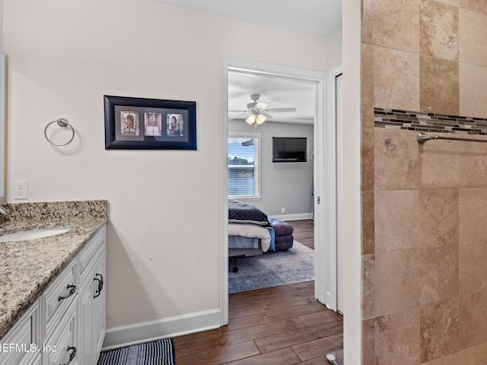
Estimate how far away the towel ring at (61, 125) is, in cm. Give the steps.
Edge pixels: (43, 132), (76, 132)
Actual span: about 22.6 cm
Span in pixels = 76 - 43 = 33 px
Focal length: about 250 px
Depth = focal length * actual span / span in pixels = 250 * 22.6 / 33 = 171.2 cm
